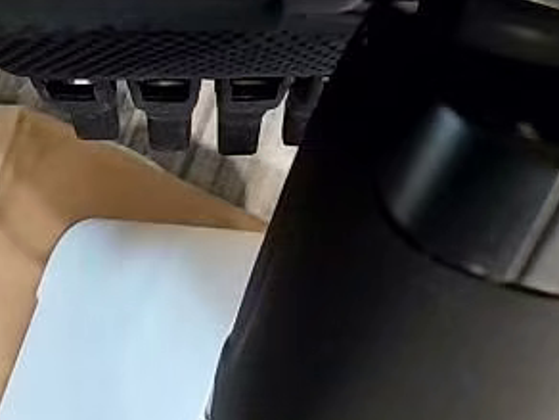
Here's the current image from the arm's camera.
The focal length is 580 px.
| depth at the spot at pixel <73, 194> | 453 millimeters |
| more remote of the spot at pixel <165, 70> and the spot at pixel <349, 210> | the spot at pixel <165, 70> |
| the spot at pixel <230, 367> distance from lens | 68 millimeters |
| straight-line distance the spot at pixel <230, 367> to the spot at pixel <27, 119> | 409 millimeters |
